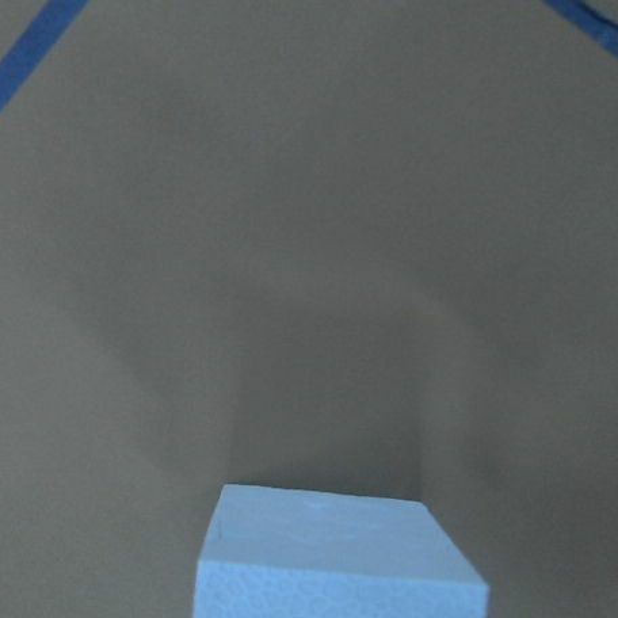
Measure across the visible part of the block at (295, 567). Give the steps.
Physical size ≈ 5.9 cm
Endpoints: (197, 567), (473, 567)
Apparent size = 473 - 197 = 276 px
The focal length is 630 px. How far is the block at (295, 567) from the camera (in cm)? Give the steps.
Distance = focal length × physical size / apparent size = 630 × 5.9 / 276 = 13.5 cm
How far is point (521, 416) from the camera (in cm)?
19.3
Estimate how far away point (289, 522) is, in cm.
15.8
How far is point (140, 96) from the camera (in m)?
0.197
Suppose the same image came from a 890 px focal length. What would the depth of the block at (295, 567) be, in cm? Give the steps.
Distance = focal length × physical size / apparent size = 890 × 5.9 / 276 = 19.0 cm
